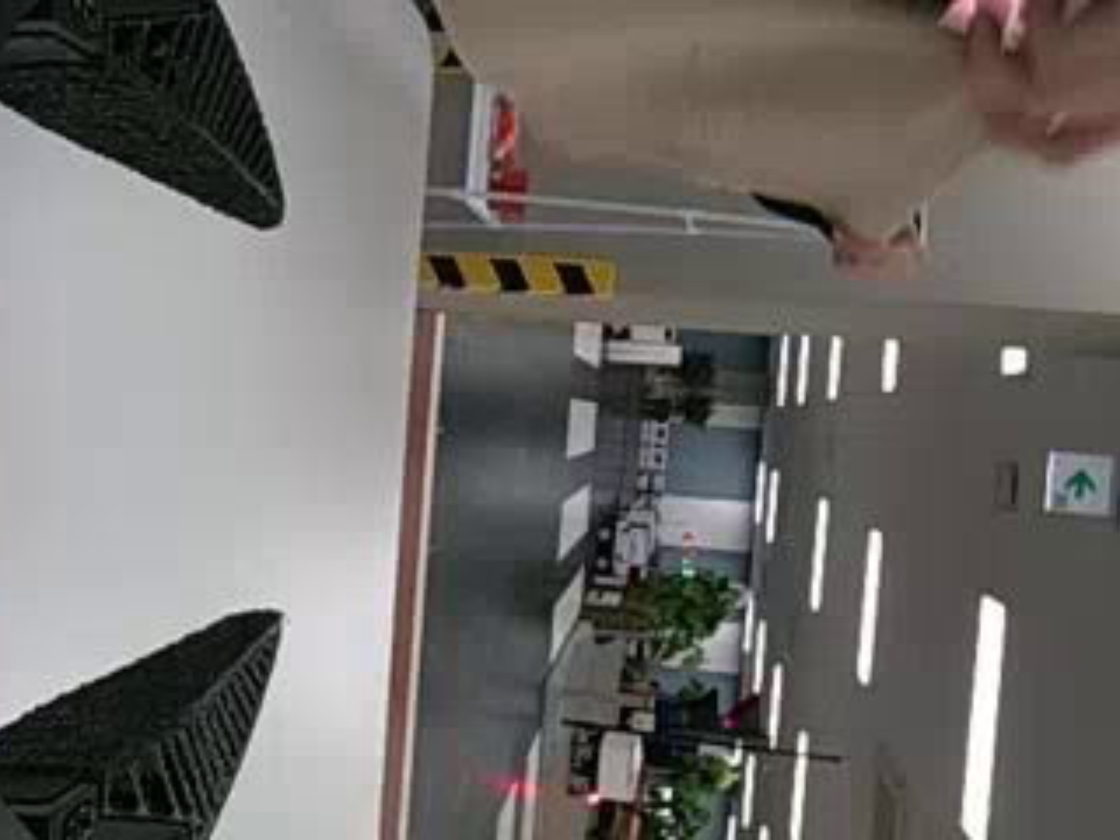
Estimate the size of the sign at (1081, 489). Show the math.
Physical size: about 21.3 cm
Edges: (1079, 512), (1084, 456)
Size in the image = sqrt((1084 - 1079)^2 + (512 - 456)^2) = 56 px
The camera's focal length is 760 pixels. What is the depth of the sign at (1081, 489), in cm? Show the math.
Depth = focal length * physical size / size in the image = 760 * 21.3 / 56 = 289.1 cm
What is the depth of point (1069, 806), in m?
3.04
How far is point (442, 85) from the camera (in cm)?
219.8
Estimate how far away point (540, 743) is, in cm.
647.1
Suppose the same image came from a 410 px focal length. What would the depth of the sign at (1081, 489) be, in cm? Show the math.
Depth = focal length * physical size / size in the image = 410 * 21.3 / 56 = 155.9 cm
